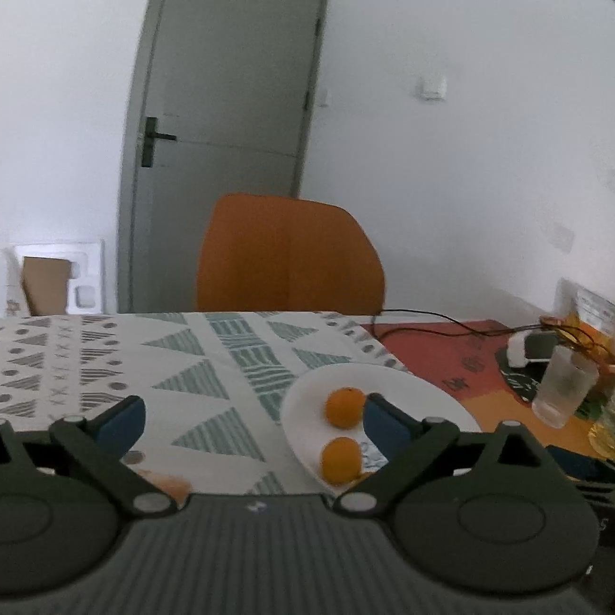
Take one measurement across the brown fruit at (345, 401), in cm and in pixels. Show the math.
Actual span: about 4.0 cm
Edges: (340, 428), (348, 387)
Span in pixels = sqrt((348 - 340)^2 + (428 - 387)^2) = 42 px
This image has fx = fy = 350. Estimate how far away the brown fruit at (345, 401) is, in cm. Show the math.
Distance = focal length * actual span / span in pixels = 350 * 4.0 / 42 = 33.3 cm
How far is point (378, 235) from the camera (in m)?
1.210
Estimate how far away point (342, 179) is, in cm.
139.0
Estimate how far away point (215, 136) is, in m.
1.483
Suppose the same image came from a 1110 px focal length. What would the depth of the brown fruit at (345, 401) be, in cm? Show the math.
Distance = focal length * actual span / span in pixels = 1110 * 4.0 / 42 = 105.7 cm
